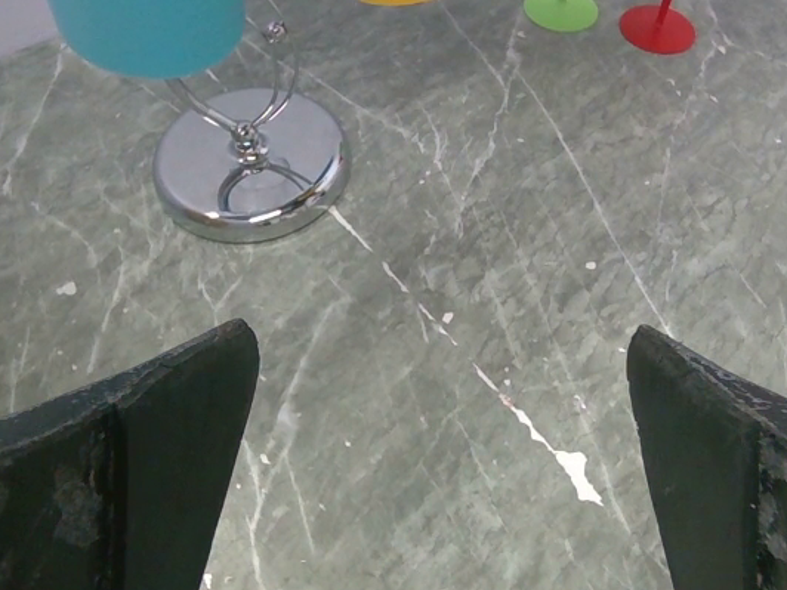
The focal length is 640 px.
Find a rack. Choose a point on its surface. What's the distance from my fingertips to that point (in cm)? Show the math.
Where the fingertips would meet: at (439, 333), depth ≈ 14.9 cm
Rack: at (299, 166), depth ≈ 47.7 cm
Ahead = object depth − fingertip depth = 47.7 − 14.9 = 32.8 cm
Right of the fingertips ≈ -11.8 cm
Down from the fingertips ≈ -8.6 cm
Total distance = √(ahead² + right² + down²) = √(32.8² + (-11.8)² + (-8.6)²) = 35.9 cm
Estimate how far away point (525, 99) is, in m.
0.558
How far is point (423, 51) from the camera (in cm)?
58.9
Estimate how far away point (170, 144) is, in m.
0.482
